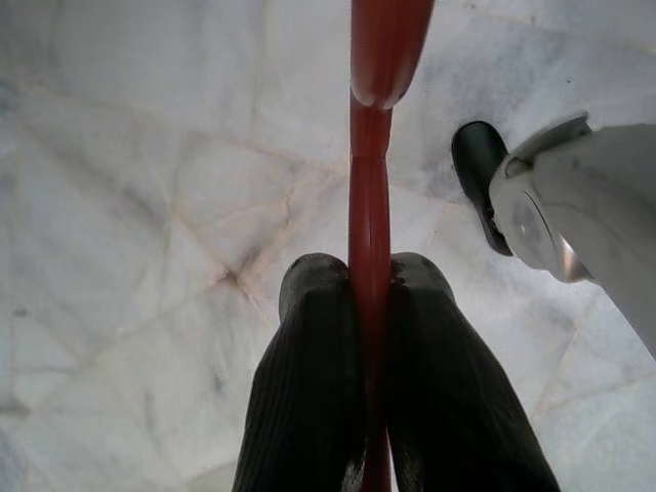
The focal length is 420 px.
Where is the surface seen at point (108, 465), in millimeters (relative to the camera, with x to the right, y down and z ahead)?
(-461, 462, 863)

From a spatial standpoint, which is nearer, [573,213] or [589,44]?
[573,213]

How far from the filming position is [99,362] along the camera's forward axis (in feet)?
2.615

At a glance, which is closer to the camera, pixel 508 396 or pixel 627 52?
pixel 508 396

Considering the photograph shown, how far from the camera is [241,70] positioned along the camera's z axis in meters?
0.599

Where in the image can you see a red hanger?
[371,155]

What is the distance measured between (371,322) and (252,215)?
1.937 feet

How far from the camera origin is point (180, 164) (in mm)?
651

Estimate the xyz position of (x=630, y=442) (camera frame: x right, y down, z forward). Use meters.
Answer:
(0.465, 0.309, 0.645)

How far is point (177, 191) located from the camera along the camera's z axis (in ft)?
2.177

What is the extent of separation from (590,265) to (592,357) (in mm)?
516

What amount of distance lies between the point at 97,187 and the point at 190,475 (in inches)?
22.64

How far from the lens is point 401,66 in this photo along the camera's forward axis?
68 millimetres

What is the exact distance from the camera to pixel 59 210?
2.414ft

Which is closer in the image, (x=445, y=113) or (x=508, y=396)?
(x=508, y=396)

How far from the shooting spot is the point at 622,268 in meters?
0.174

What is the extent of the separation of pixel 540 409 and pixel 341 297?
2.357 ft

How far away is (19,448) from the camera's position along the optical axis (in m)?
0.891
